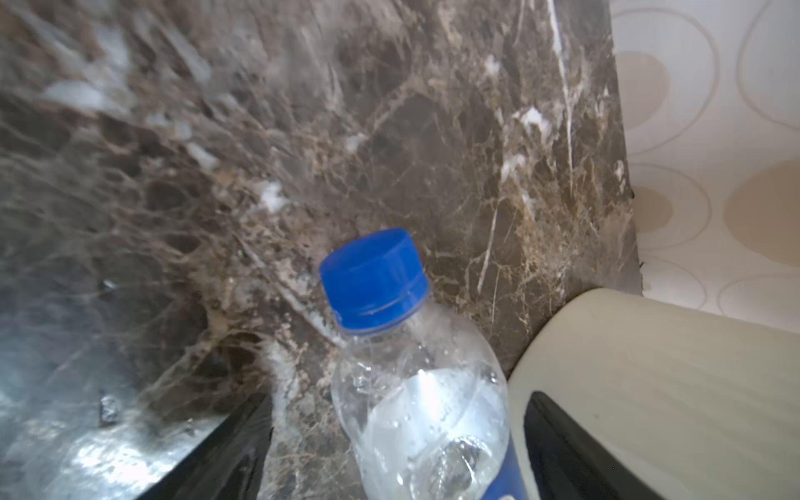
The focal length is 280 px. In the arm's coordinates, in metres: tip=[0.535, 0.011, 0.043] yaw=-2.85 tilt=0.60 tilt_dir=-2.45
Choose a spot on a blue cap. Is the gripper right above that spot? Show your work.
Blue cap: at (373, 275)
Where the gripper would land: (394, 411)
Gap right in the picture: about -0.009 m
Gap up in the picture: about 0.048 m
Picture right, in the arm's axes = (cos(yaw), sin(yaw)) = (cos(-2.85), sin(-2.85)) = (-0.958, -0.287)
Picture up, in the arm's axes = (-sin(yaw), cos(yaw)) = (0.287, -0.958)
Move = gap right * picture right + gap up * picture up = -0.009 * (-0.958, -0.287) + 0.048 * (0.287, -0.958) = (0.022, -0.043) m
Goal = tip + move = (0.535, 0.011) + (0.022, -0.043) = (0.557, -0.032) m
Length of the move = sqrt(0.022^2 + (-0.043)^2) = 0.048 m
Lined up (within 0.02 m)? 0.048 >= 0.02, so no
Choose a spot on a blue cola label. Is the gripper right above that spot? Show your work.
Blue cola label: at (504, 483)
Where the gripper would land: (394, 411)
Gap right in the picture: about 0.024 m
Gap up in the picture: about -0.015 m
Picture right, in the arm's axes = (cos(yaw), sin(yaw)) = (cos(-2.85), sin(-2.85)) = (-0.958, -0.287)
Picture up, in the arm's axes = (-sin(yaw), cos(yaw)) = (0.287, -0.958)
Move = gap right * picture right + gap up * picture up = 0.024 * (-0.958, -0.287) + (-0.015) * (0.287, -0.958) = (-0.027, 0.007) m
Goal = tip + move = (0.535, 0.011) + (-0.027, 0.007) = (0.508, 0.018) m
Length of the move = sqrt((-0.027)^2 + 0.007^2) = 0.028 m
Lined up (within 0.02 m)? 0.028 >= 0.02, so no
